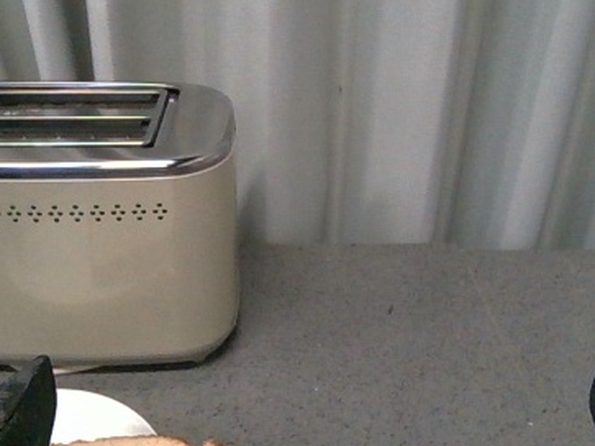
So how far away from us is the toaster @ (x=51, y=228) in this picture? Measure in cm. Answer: Approximately 41.5 centimeters.
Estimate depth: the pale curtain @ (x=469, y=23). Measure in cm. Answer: I'd estimate 59.4 centimeters.
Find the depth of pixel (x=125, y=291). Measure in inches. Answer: It's roughly 17.6 inches from the lens.
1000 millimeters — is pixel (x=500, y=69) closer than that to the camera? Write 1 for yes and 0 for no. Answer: 1
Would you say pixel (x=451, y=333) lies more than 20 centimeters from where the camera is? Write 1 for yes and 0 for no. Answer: 1
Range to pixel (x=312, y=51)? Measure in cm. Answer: Roughly 61.3 centimeters from the viewpoint.
